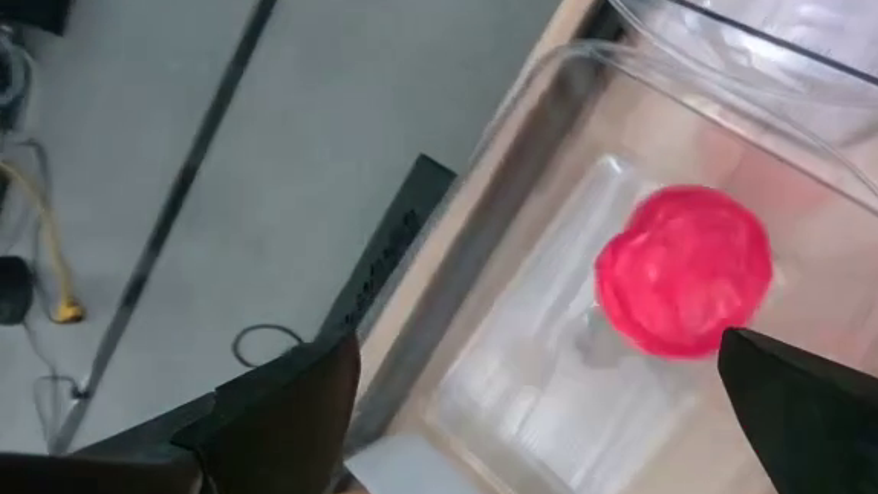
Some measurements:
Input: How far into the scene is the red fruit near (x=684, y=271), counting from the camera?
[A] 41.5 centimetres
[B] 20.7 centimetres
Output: B
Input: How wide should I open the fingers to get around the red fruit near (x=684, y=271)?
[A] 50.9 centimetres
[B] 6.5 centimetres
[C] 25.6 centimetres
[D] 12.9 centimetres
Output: B
